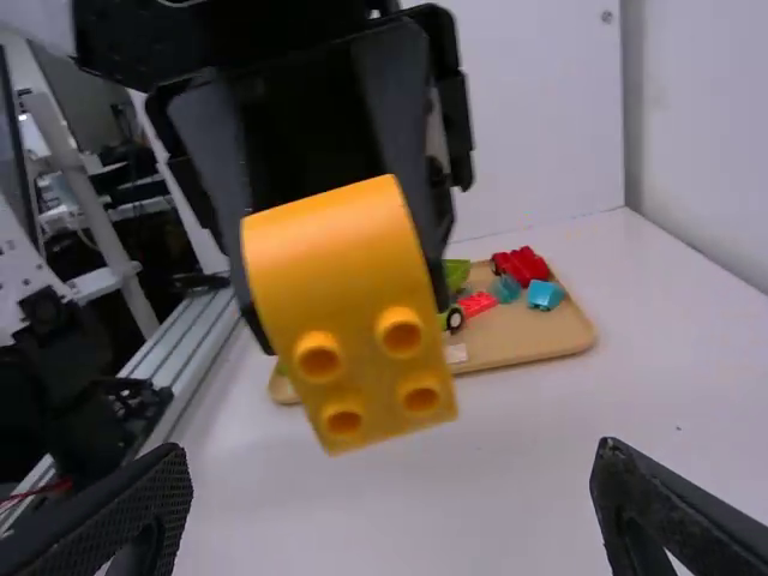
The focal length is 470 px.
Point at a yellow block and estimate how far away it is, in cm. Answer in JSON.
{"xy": [340, 282], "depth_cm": 8.5}
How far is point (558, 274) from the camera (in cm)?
66.9
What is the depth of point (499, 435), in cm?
42.2
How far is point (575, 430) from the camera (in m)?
0.406
